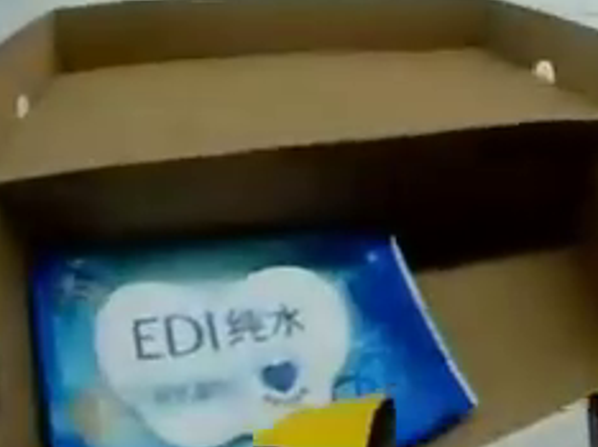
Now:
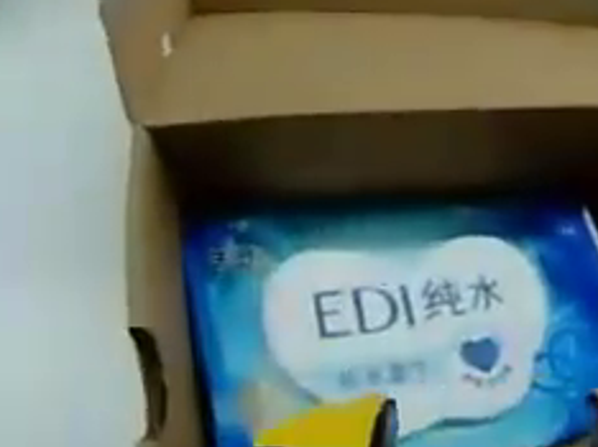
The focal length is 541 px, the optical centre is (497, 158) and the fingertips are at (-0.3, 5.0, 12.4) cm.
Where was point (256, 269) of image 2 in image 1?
[92, 300]
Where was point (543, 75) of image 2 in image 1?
[378, 104]
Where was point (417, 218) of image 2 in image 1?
[226, 252]
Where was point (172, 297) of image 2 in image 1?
[15, 326]
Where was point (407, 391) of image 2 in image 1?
[209, 409]
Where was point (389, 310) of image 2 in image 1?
[196, 336]
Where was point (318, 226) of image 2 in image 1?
[139, 262]
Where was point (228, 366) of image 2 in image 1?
[65, 383]
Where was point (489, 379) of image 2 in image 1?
[286, 399]
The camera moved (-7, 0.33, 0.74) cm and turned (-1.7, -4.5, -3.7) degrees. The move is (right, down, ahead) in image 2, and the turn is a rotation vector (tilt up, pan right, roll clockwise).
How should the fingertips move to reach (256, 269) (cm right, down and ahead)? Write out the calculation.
Match in image 1: (92, 300)
Lens distortion: too large to triangulate
Depth ~ 17.4 cm
Right of the camera ~ -8.5 cm
Down from the camera ~ 3.9 cm
Offset = (right, down, depth) - fingertips = (-8.5, 3.9, 17.4) - (-0.3, 5.0, 12.4) = (-8.2, -1.1, 5.0) cm
Is that point where the fingertips would close? no
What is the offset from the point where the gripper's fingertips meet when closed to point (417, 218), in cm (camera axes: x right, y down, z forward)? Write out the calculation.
Match in image 1: (226, 252)
Lens distortion: too large to triangulate
Depth ~ 21.2 cm
Right of the camera = (x - centre x) * depth / focal length = (417 - 497) * 21.2 / 541 = -3.1 cm
Down from the camera = (y - centre y) * depth / focal length = (218 - 158) * 21.2 / 541 = 2.4 cm
Offset = (right, down, depth) - fingertips = (-3.1, 2.4, 21.2) - (-0.3, 5.0, 12.4) = (-2.8, -2.6, 8.8) cm
Is that point where the fingertips would close? no
